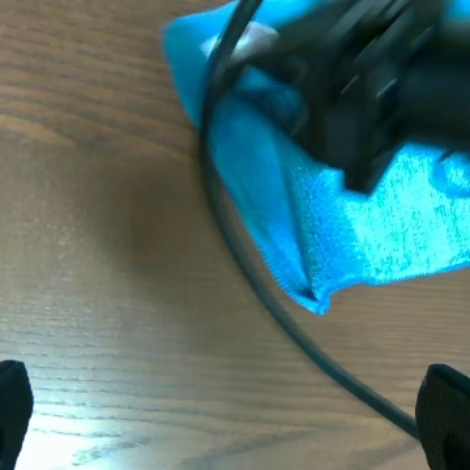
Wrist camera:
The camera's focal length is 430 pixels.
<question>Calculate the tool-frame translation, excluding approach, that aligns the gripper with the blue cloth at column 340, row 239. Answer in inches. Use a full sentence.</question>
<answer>To center the blue cloth at column 340, row 239 on the tool axis, the gripper moves 3.3 inches right and 2.5 inches down.</answer>
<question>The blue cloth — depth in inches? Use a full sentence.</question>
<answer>From the lens, the blue cloth is about 11.8 inches away.</answer>
